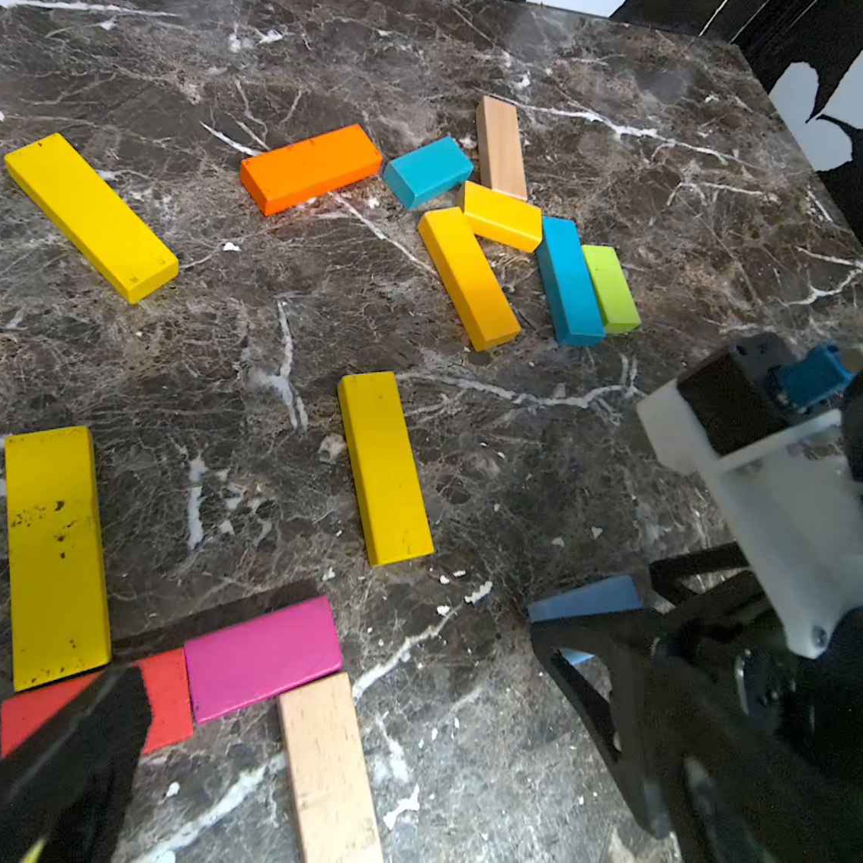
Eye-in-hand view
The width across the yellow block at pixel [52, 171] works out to 0.032 m.
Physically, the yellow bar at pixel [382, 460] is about 0.090 m in length.
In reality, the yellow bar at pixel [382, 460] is 0.032 m wide.
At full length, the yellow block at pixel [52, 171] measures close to 0.093 m.
